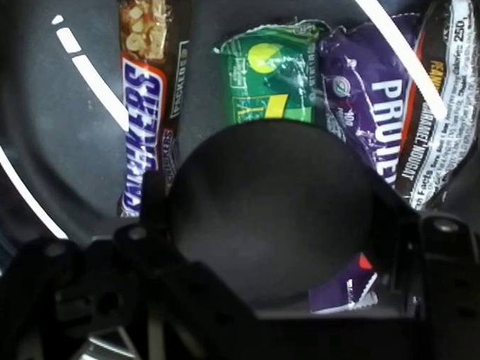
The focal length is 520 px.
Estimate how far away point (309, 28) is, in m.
0.234
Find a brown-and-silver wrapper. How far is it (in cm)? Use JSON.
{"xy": [451, 83], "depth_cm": 22.1}
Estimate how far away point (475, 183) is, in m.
0.241
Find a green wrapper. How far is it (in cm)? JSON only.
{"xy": [269, 75], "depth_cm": 22.9}
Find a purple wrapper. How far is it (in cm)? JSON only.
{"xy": [365, 83], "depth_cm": 22.4}
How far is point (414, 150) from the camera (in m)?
0.238
